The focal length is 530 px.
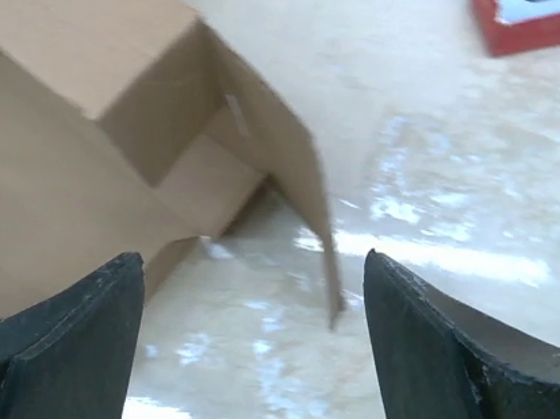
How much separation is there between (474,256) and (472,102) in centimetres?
10.6

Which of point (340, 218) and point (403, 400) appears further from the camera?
point (340, 218)

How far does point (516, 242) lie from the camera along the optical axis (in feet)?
1.13

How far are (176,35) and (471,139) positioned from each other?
0.24 meters

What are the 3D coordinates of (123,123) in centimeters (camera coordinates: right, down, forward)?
(-5.9, -3.2, 19.8)

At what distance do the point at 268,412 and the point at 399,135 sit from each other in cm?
20.3

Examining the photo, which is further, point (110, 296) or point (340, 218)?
point (340, 218)

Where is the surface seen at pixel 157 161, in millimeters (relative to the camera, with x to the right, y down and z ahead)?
(-55, -21, 235)

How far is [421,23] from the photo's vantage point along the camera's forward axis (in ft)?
1.26

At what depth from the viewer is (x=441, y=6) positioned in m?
0.38

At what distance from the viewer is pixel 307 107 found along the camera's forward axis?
38.0cm

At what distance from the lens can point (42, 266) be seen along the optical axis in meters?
0.38

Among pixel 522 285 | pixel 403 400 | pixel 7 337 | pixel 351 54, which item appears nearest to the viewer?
pixel 7 337

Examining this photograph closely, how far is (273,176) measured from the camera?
1.118 feet

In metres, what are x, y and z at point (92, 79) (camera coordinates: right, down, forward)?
(-0.068, -0.047, 0.189)

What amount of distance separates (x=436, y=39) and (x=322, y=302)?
20.1 centimetres

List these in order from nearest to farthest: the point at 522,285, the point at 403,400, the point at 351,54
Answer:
1. the point at 403,400
2. the point at 522,285
3. the point at 351,54

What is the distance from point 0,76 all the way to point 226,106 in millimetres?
251

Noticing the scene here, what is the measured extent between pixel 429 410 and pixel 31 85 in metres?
0.41

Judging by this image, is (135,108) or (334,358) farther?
(334,358)

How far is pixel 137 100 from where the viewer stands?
0.646 feet

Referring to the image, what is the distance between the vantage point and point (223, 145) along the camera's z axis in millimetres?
375

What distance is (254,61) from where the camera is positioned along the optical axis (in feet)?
1.29
